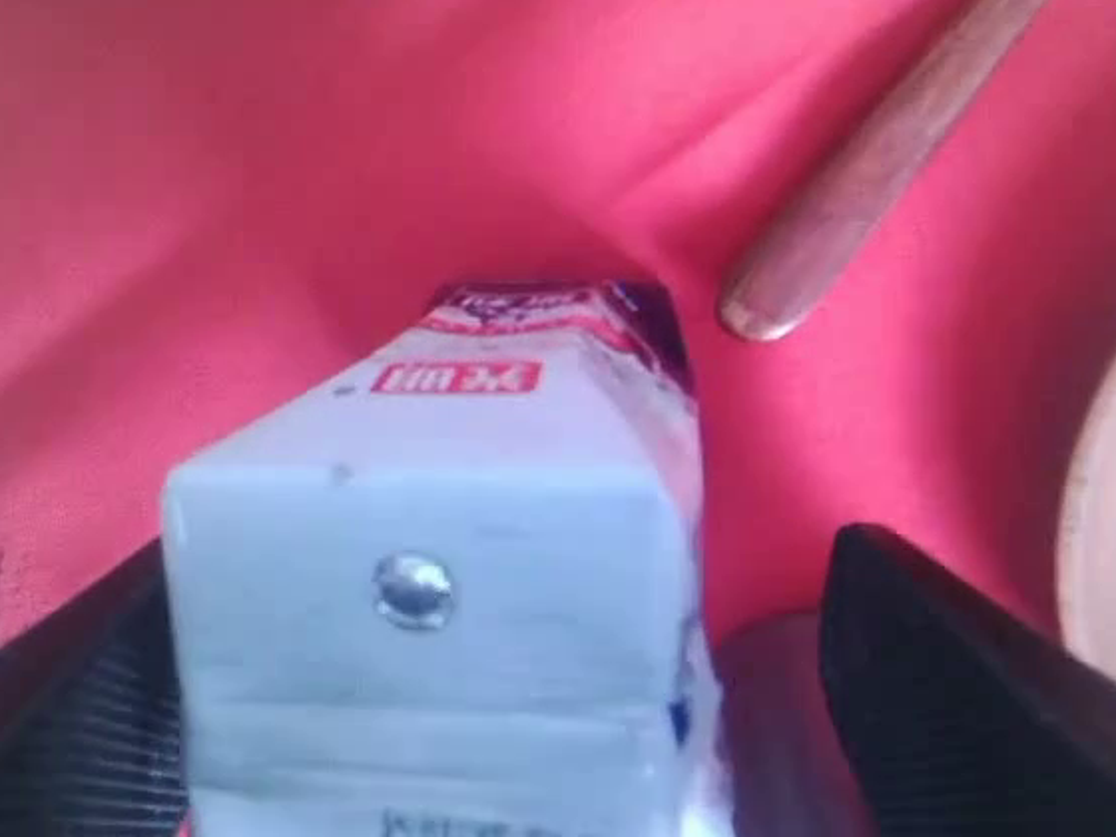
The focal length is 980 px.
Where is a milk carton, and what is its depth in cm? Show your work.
Pixel: (473, 560)
Opposite edges: (166, 579), (698, 557)
Size in the image = sqrt((698 - 166)**2 + (579 - 557)**2) = 532 px
Real size ~ 4.5 cm
Depth = focal length * real size / size in the image = 980 * 4.5 / 532 = 8.3 cm
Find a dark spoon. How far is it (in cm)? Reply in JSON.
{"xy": [909, 142], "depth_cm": 16.3}
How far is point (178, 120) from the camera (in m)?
0.181
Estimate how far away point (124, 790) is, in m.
0.080
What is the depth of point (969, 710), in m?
0.078
